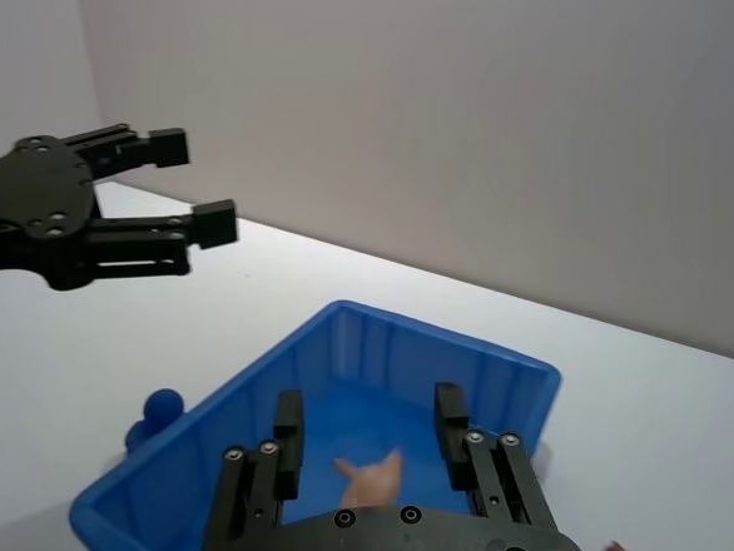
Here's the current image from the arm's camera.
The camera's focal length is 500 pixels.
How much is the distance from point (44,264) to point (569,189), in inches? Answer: Approximately 17.9 inches
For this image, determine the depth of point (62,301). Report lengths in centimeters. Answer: Approximately 51.0 centimeters
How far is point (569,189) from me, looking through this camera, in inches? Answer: Approximately 19.4 inches
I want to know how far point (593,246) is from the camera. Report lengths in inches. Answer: Approximately 19.8 inches
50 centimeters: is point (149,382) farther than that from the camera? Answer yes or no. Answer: No
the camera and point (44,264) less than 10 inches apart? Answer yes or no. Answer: Yes
